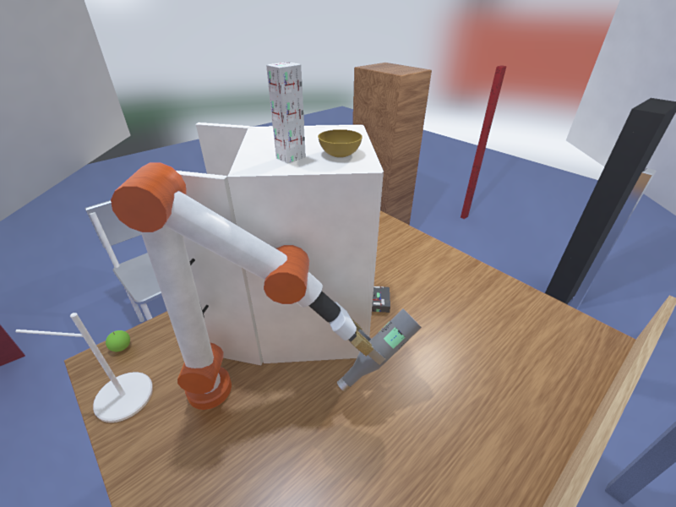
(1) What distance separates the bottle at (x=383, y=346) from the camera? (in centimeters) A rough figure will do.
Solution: 80 centimeters
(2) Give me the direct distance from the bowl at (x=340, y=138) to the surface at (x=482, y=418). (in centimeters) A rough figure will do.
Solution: 74 centimeters
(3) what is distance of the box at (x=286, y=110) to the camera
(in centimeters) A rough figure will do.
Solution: 65 centimeters
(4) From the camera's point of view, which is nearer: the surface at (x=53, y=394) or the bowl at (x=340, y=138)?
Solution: The bowl at (x=340, y=138)
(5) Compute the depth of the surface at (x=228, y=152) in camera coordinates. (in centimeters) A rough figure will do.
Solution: 95 centimeters
